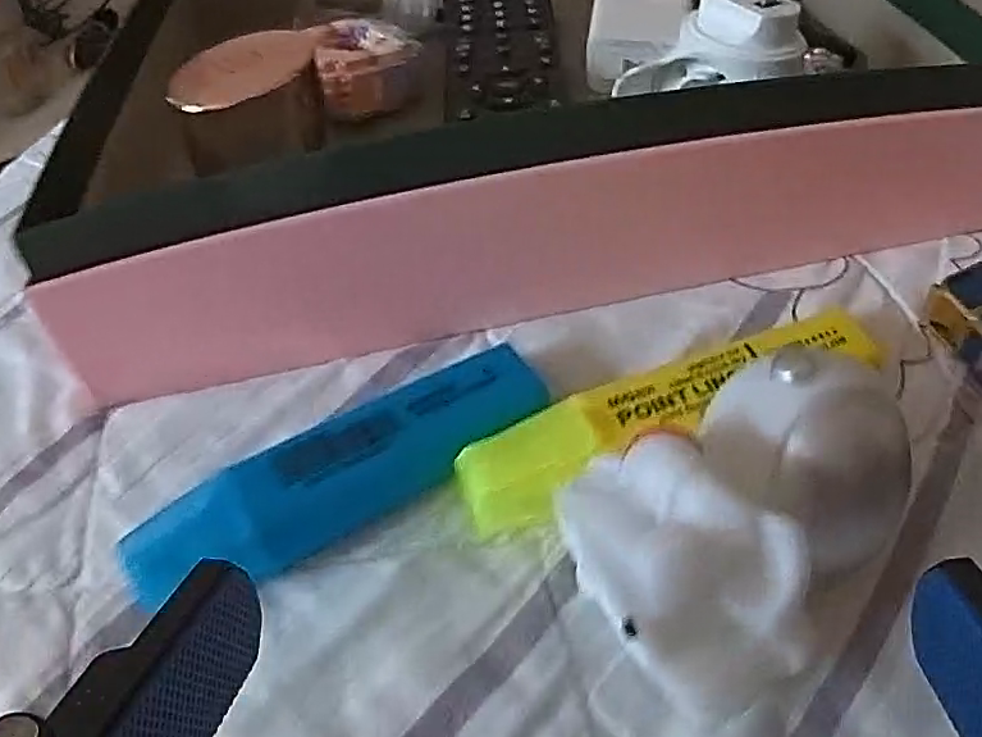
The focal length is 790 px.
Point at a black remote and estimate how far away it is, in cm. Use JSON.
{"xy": [494, 24], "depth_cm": 28.2}
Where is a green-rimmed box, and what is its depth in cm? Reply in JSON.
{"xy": [118, 239], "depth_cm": 15.6}
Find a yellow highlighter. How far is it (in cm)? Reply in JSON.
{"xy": [508, 476], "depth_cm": 15.5}
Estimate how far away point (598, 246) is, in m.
0.19
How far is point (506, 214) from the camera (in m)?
0.18
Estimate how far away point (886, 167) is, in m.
0.20
